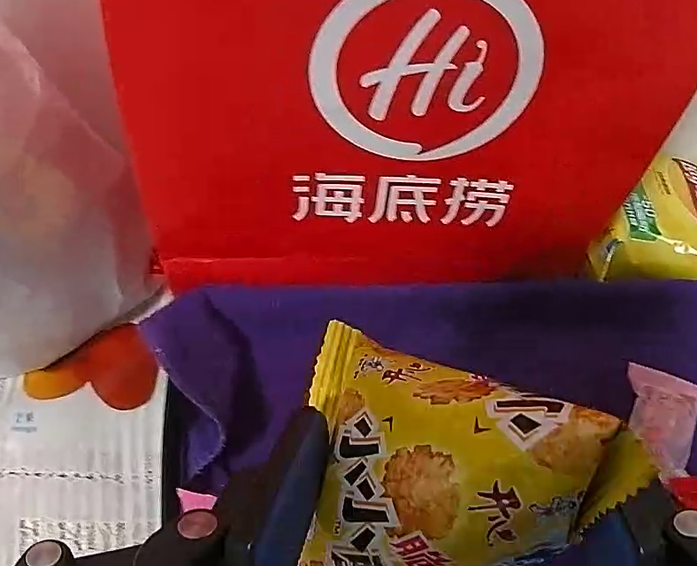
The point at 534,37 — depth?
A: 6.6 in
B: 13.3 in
A
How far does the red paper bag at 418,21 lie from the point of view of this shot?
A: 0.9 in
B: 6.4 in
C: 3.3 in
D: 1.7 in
B
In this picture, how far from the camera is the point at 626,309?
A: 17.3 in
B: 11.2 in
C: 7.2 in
B
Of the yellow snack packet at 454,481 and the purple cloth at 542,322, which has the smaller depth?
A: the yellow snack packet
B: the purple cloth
A
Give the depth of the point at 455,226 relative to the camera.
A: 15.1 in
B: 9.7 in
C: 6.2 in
B
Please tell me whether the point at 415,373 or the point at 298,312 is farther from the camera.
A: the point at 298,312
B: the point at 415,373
A
